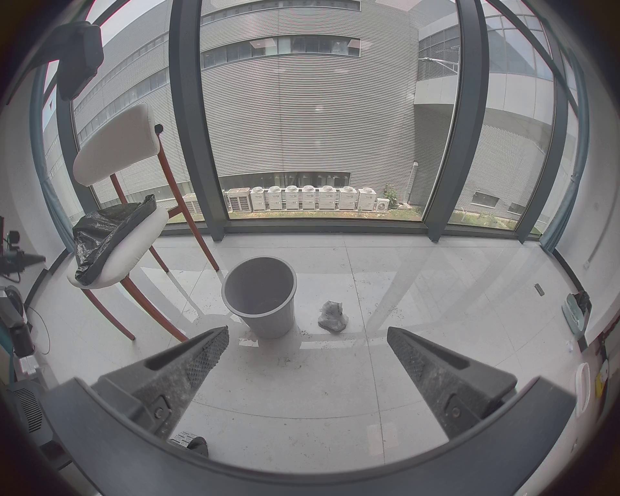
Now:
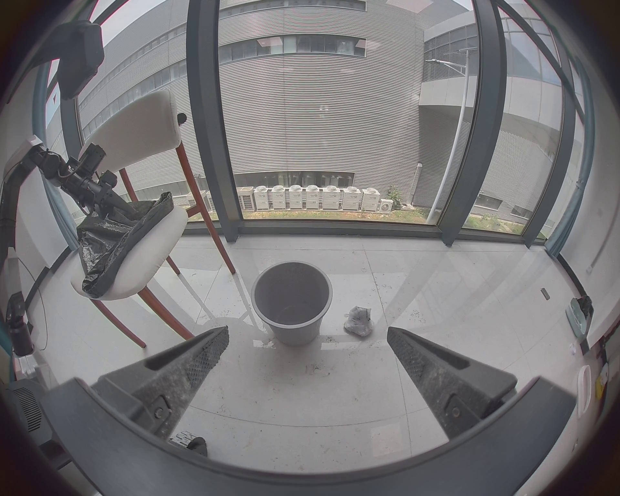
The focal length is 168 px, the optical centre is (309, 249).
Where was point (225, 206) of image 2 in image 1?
[210, 207]
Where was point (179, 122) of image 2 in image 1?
[157, 132]
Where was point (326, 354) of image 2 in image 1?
[299, 347]
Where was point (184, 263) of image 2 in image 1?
[173, 261]
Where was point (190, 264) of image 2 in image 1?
[178, 262]
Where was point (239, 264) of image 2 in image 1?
[225, 262]
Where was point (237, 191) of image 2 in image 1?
[224, 193]
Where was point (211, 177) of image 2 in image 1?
[196, 180]
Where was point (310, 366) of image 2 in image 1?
[282, 359]
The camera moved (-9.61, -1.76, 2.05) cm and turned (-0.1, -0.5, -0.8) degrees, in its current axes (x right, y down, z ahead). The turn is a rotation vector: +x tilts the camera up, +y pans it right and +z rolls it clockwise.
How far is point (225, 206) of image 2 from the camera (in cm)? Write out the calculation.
Match in image 1: (210, 207)
Lens distortion: too large to triangulate
Depth by eye ~ 83.2 cm
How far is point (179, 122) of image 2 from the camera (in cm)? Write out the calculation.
Match in image 1: (157, 132)
Lens distortion: too large to triangulate
Depth by eye ~ 28.1 cm
